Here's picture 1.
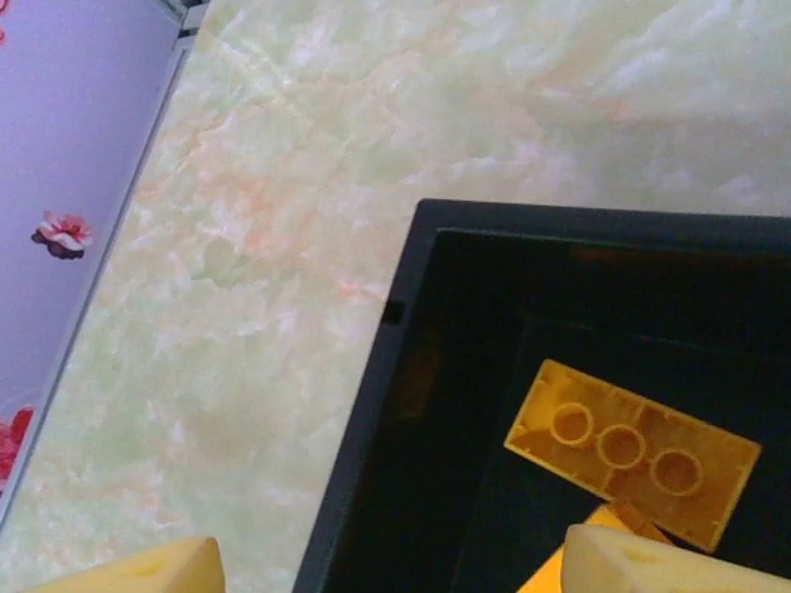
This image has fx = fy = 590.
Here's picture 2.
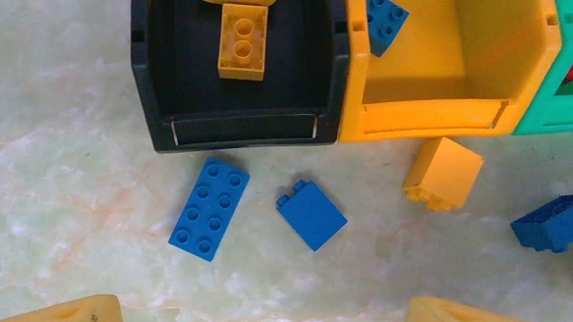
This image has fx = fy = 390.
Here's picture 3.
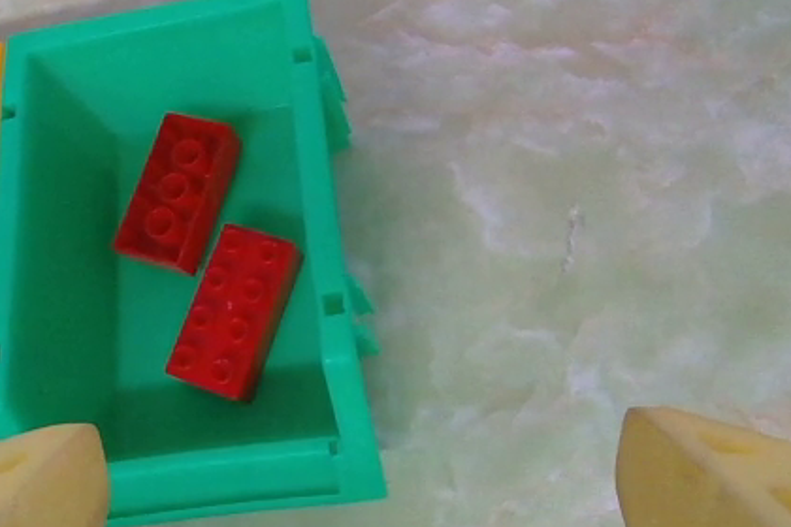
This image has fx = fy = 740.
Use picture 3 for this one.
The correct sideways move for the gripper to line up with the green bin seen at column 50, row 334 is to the left.
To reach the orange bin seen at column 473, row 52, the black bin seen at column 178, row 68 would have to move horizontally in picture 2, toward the right.
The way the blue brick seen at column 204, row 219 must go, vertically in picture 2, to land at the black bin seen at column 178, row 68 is up.
